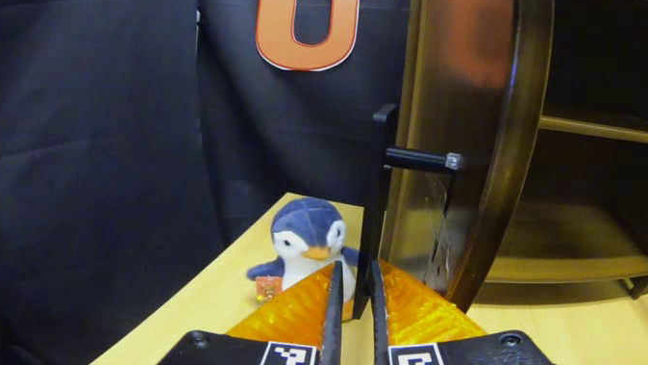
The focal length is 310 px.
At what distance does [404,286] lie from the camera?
0.372ft

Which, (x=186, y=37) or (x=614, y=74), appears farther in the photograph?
(x=186, y=37)

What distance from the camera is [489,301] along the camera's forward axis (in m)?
0.449

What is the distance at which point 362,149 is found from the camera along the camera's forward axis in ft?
2.601

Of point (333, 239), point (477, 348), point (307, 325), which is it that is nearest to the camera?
point (477, 348)

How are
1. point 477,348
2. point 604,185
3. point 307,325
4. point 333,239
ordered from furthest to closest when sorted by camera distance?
point 604,185 → point 333,239 → point 307,325 → point 477,348

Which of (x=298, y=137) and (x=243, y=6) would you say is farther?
(x=298, y=137)

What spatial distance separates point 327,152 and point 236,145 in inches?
10.46

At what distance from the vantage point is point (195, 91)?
26.91 inches

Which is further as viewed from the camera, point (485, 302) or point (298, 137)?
point (298, 137)

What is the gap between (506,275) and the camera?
407mm

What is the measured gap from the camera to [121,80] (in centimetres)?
53.4

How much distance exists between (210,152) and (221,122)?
0.338 ft

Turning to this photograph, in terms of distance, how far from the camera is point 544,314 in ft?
1.274

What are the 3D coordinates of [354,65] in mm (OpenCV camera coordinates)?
(69, -322, 693)

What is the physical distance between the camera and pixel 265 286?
16.99 inches

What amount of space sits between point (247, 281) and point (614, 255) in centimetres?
68.5

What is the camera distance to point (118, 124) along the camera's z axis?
569mm

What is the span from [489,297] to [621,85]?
588 mm

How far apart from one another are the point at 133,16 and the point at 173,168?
0.419 metres

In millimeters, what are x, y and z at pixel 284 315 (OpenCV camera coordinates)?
(-15, 53, 98)

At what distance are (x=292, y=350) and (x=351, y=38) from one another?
73.5 centimetres

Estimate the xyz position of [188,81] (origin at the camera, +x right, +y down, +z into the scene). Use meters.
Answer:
(-0.336, -0.257, 0.656)
